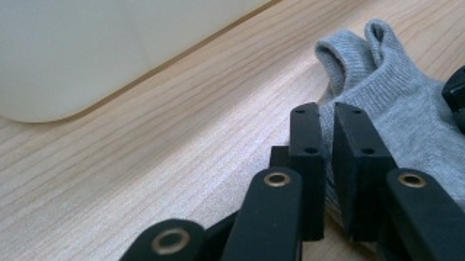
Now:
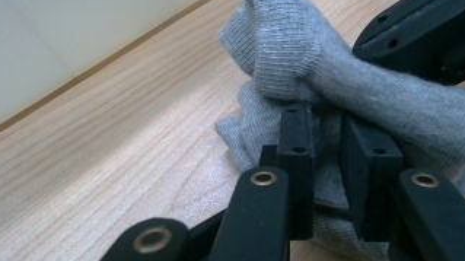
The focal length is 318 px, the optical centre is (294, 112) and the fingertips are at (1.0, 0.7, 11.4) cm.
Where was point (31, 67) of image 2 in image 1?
[119, 58]
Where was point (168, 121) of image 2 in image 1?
[239, 117]
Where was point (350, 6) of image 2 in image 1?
[405, 21]
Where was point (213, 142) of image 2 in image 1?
[283, 139]
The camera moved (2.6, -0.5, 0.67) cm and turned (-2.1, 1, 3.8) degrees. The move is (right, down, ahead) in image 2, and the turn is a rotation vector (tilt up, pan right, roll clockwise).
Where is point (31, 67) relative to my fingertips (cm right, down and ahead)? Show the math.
In image 1: (119, 58)
Lens distortion: small
Corrected for the turn = (119, 58) rotated by (2.1, -1, -3.8) degrees = (107, 57)
Disparity in x = 107 - 31 = 76 px
Pixels from centre = 107 - 294 = -187 px
Depth = (focal length * move right - pixels from centre * move ahead) / disparity = (318 * 2.6 - (-187) * 0.67) / 76 = (826.8 - (-125.29)) / 76 = 952.09 / 76 = 12.5 cm
Right of the camera: about -10.5 cm
Down from the camera: about -1.8 cm
Offset = (right, down, depth) - fingertips = (-10.5, -1.8, 12.5) - (1.0, 0.7, 11.4) = (-11.5, -2.5, 1.1) cm
Between the fingers? no
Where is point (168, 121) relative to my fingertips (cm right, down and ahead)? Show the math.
In image 1: (239, 117)
Lens distortion: small
Corrected for the turn = (239, 117) rotated by (2.1, -1, -3.8) degrees = (233, 109)
Disparity in x = 233 - 168 = 65 px
Pixels from centre = 233 - 294 = -61 px
Depth = (focal length * move right - pixels from centre * move ahead) / disparity = (318 * 2.6 - (-61) * 0.67) / 65 = (826.8 - (-40.87)) / 65 = 867.67 / 65 = 13.3 cm
Right of the camera = (x - centre x) * depth / focal length = (168 - 294) * 13.3 / 318 = -5.3 cm
Down from the camera = (y - centre y) * depth / focal length = (121 - 112) * 13.3 / 318 = 0.4 cm
Offset = (right, down, depth) - fingertips = (-5.3, 0.4, 13.3) - (1.0, 0.7, 11.4) = (-6.3, -0.3, 1.9) cm
Between the fingers? no
